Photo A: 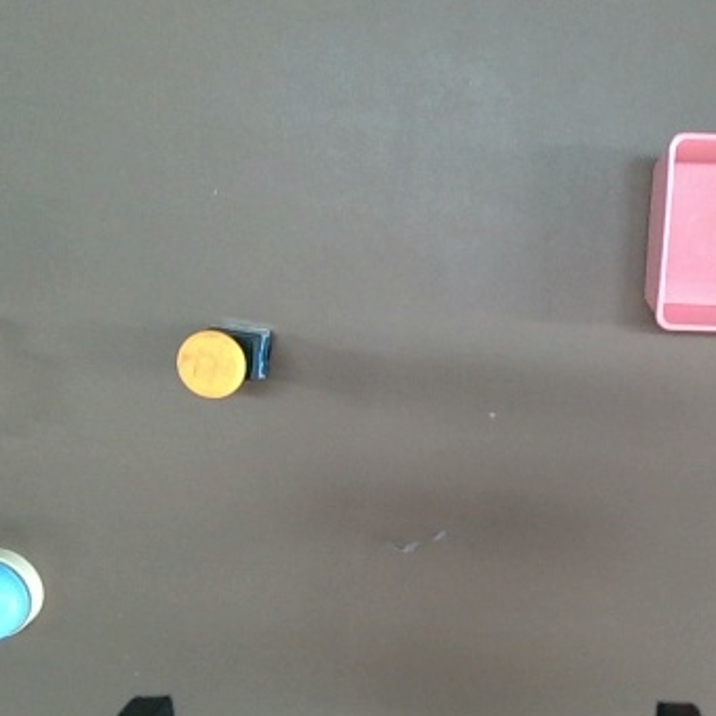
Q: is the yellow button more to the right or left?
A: Left
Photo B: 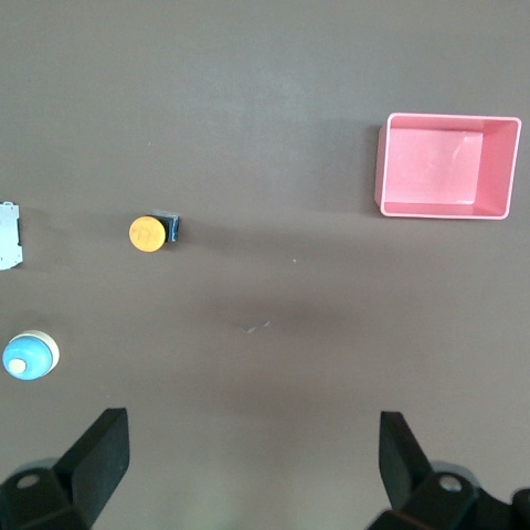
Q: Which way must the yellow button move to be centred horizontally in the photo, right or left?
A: Right
